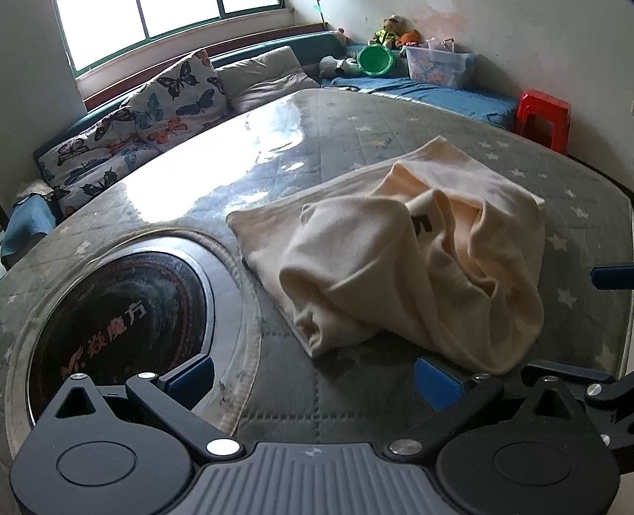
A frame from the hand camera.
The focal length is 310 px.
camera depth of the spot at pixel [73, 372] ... 8.1 in
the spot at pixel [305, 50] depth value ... 76.4 in
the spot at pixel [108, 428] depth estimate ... 2.3 in
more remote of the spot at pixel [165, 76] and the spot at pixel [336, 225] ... the spot at pixel [165, 76]
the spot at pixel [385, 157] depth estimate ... 14.8 in
